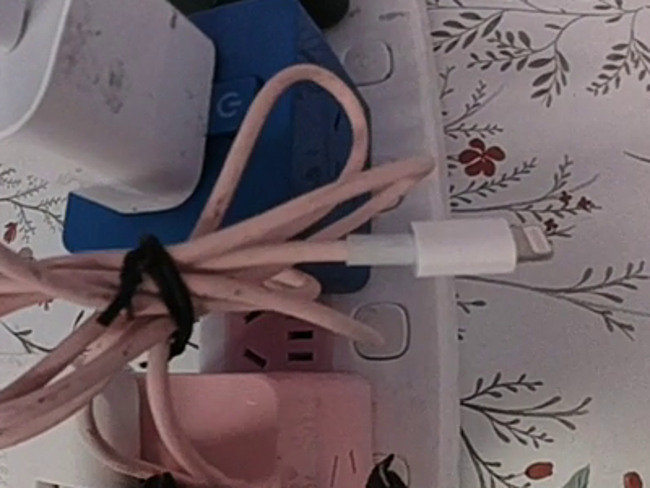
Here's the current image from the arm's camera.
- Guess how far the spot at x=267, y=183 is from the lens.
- 10.7 cm
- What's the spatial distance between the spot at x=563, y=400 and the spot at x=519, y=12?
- 13.6 cm
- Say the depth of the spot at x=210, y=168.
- 10.9 cm
